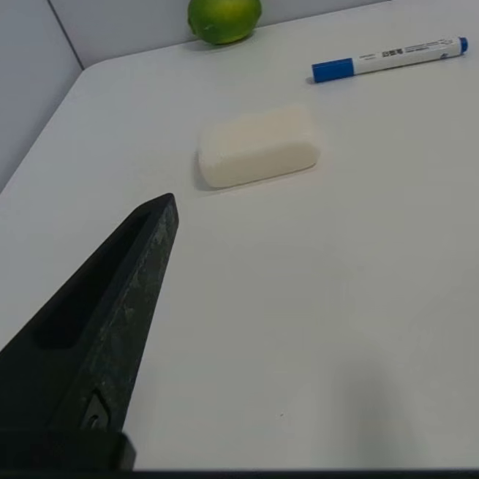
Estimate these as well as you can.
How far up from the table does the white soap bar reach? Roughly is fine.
0.03 metres.
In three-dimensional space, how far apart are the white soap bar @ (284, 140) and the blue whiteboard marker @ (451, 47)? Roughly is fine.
0.20 metres.
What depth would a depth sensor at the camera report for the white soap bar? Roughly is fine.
0.33 metres.
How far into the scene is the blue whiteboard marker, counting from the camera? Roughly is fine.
0.43 metres.
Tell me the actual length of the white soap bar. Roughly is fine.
0.08 metres.
